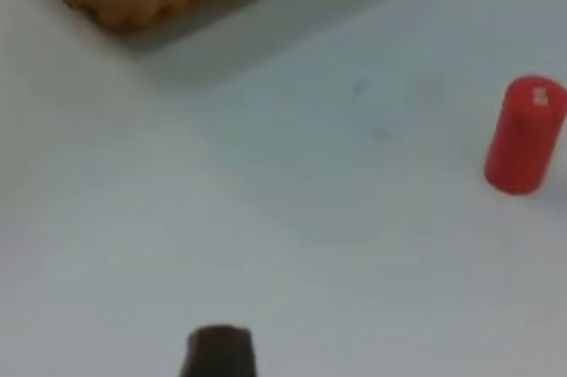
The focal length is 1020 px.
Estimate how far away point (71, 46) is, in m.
0.601
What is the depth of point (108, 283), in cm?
48.5
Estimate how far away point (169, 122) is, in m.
0.560
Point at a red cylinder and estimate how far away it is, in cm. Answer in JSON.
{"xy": [535, 105], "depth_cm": 48.5}
